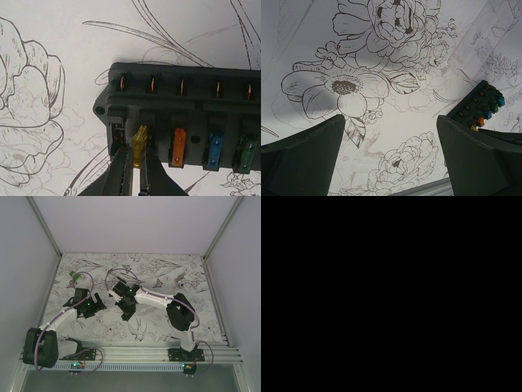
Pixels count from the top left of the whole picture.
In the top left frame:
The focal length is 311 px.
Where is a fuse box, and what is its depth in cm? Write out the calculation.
Location: (200, 115)
Opposite edges: (195, 164), (202, 67)
Size in pixels = √((202 - 195)² + (164 - 67)²) = 97 px
Real size ≈ 4.9 cm
Depth = focal length × real size / size in pixels = 311 × 4.9 / 97 = 15.7 cm
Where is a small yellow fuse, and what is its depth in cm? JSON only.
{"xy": [139, 139], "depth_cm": 14.1}
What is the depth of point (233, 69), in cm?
15.8
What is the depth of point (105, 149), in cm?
20.1
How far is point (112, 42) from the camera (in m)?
0.161
